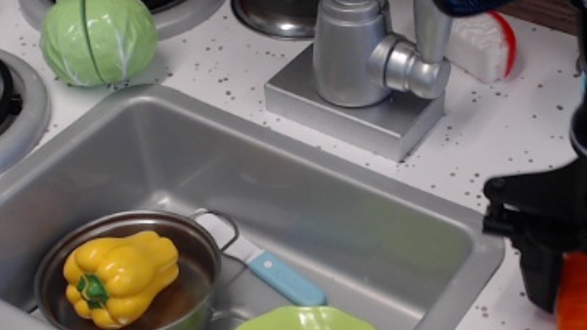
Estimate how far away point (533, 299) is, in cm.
45.6
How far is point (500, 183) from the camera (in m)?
0.421
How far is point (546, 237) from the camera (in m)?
0.425
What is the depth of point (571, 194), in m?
0.416
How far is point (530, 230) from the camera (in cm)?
42.3
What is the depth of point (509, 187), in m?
0.419
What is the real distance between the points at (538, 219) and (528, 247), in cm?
1.3
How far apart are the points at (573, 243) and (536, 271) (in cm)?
2.0
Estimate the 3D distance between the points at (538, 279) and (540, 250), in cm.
2.1
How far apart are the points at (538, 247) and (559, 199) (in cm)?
2.3
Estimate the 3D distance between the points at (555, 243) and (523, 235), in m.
0.015
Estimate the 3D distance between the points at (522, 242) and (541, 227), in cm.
1.0
